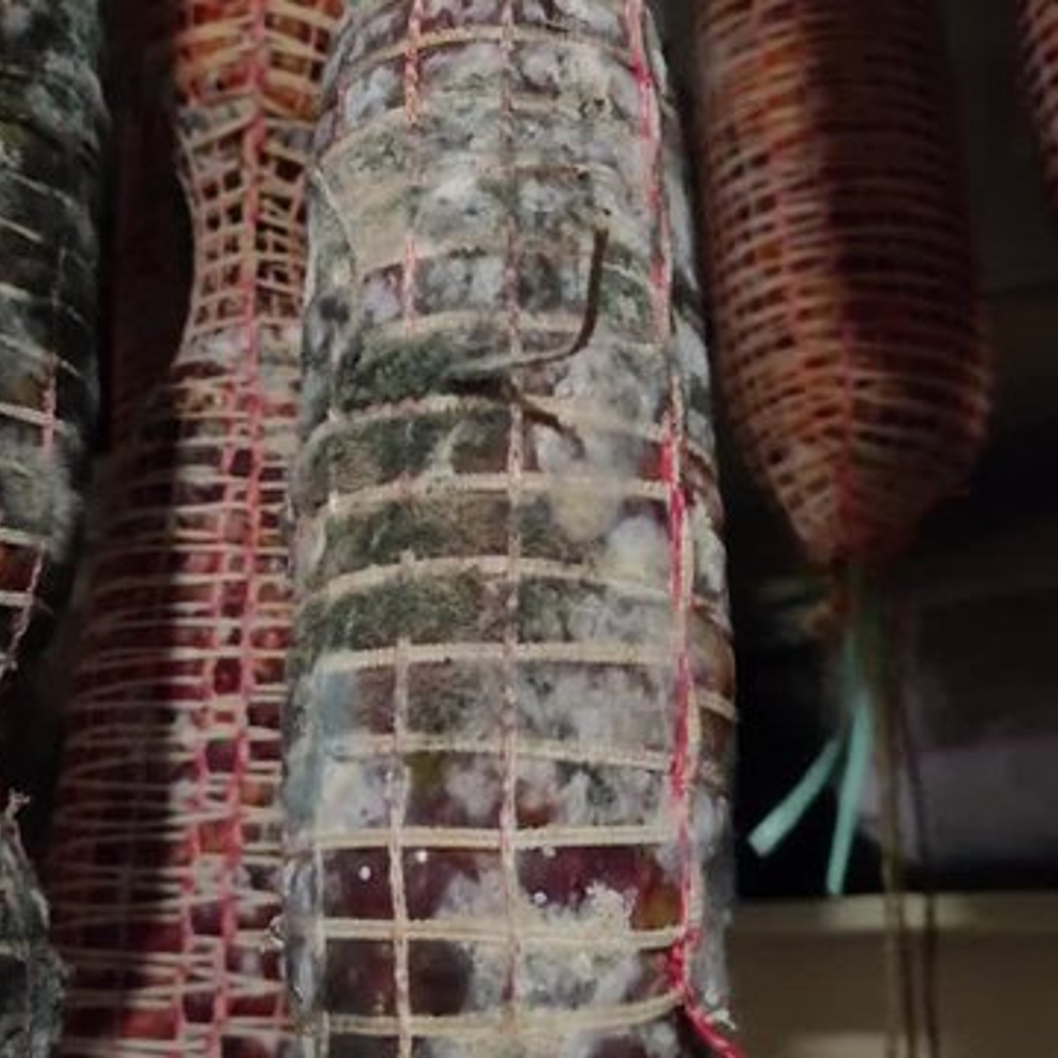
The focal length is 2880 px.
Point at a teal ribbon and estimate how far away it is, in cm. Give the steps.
Position in the image: (836, 756)
Endpoints: (824, 886), (865, 595)
Apparent span = sqrt((865 - 824)^2 + (886 - 595)^2) = 294 px
True span: about 10.0 cm
Depth = focal length * true span / apparent span = 2880 * 10.0 / 294 = 98.0 cm
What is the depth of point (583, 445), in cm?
65.9
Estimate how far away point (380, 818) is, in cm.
64.5
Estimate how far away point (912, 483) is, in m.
0.942
